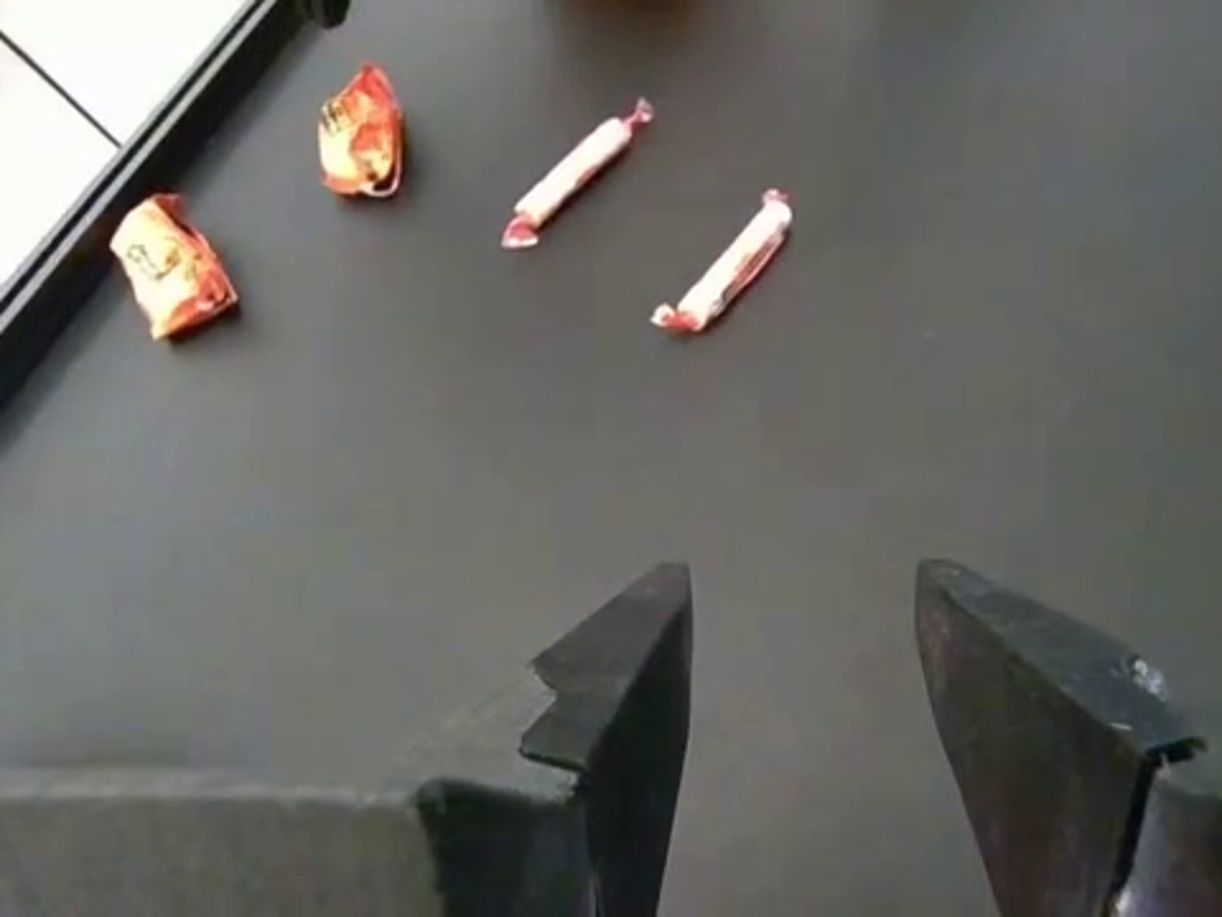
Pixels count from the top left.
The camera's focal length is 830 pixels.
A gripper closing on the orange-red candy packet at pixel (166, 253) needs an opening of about three centimetres.
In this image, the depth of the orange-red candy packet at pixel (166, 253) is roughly thirty-five centimetres.
